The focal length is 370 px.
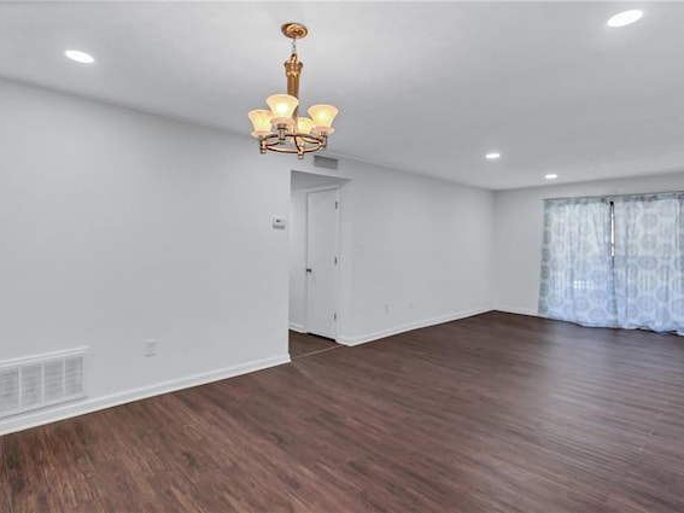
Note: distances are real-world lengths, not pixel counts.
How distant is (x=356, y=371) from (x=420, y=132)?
8.60ft

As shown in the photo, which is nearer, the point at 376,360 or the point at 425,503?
the point at 425,503

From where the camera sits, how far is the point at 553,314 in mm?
7114

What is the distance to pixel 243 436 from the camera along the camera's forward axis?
106 inches

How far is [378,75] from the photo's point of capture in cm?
252

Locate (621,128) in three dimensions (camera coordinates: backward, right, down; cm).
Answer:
(-368, 271, -124)

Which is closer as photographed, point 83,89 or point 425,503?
point 425,503

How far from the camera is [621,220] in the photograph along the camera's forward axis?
643 centimetres

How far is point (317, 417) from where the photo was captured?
9.93 ft

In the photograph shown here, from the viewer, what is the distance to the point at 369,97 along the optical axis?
290cm

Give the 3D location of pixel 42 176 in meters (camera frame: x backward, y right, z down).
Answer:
(-2.78, -2.26, -0.60)

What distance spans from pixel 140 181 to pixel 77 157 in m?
0.48

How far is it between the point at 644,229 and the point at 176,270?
7077mm

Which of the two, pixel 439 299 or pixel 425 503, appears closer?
pixel 425 503

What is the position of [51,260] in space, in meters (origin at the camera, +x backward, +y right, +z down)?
(-2.83, -2.24, 0.03)

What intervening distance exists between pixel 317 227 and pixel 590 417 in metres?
3.86

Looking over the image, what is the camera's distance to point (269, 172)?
13.6 feet

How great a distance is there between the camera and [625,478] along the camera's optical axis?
228 centimetres

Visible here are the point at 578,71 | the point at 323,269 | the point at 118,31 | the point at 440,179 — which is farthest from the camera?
the point at 440,179

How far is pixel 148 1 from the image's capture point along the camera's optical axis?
1.76 meters

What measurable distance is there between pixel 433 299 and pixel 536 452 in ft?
13.3

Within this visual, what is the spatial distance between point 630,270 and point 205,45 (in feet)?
23.4

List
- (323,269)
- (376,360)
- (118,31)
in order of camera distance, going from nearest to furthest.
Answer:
1. (118,31)
2. (376,360)
3. (323,269)
